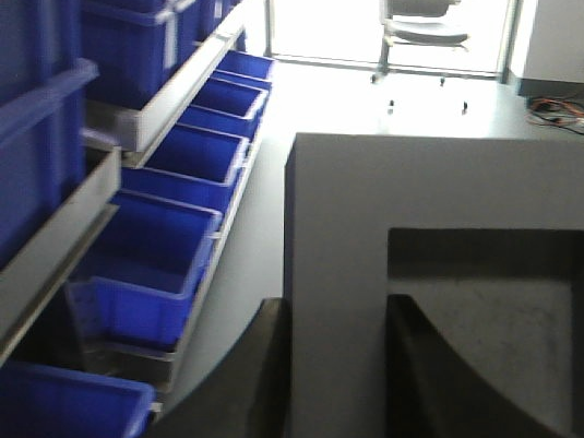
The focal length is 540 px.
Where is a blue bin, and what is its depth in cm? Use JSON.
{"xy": [144, 232], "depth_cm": 138.7}
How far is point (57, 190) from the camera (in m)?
0.631
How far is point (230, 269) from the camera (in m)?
1.784
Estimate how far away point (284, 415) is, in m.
0.107
